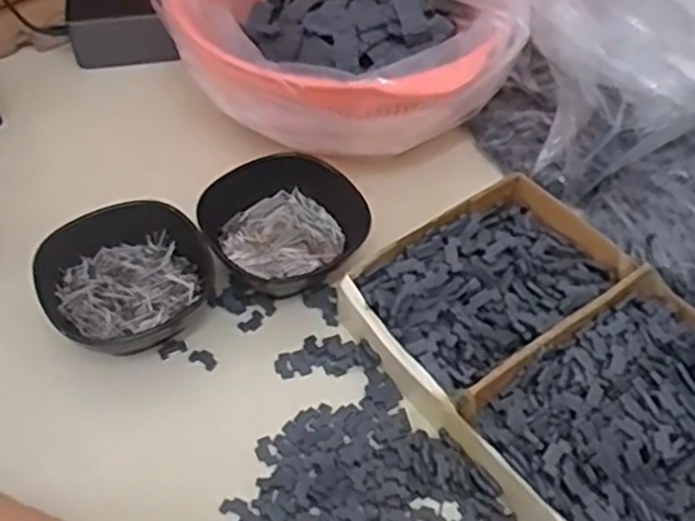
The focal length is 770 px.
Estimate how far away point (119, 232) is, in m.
0.492
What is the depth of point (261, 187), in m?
0.522
